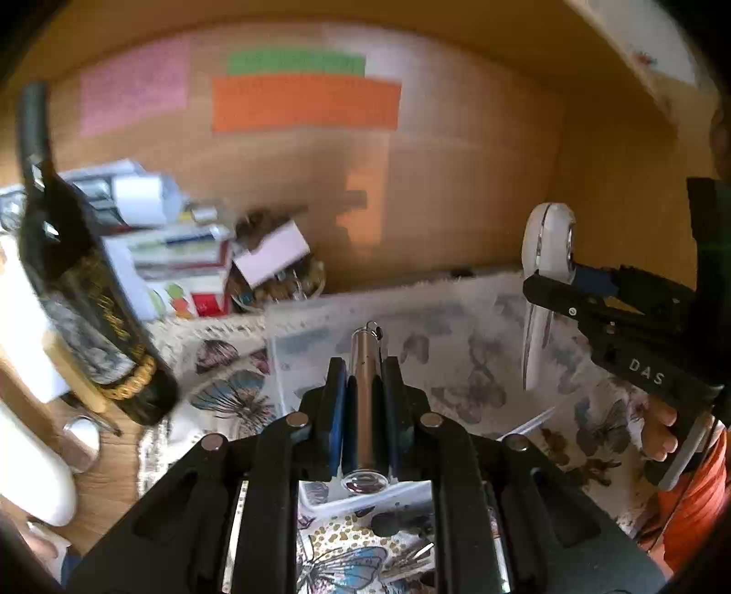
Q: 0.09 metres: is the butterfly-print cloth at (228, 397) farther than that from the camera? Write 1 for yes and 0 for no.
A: 1
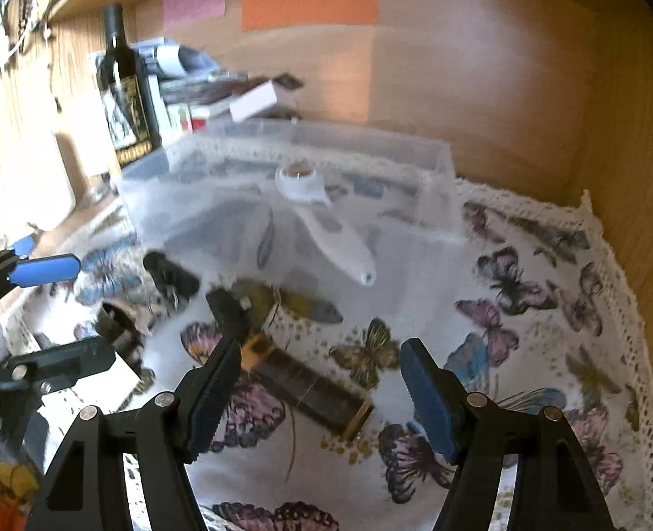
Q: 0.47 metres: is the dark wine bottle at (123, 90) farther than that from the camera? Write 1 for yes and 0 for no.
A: 0
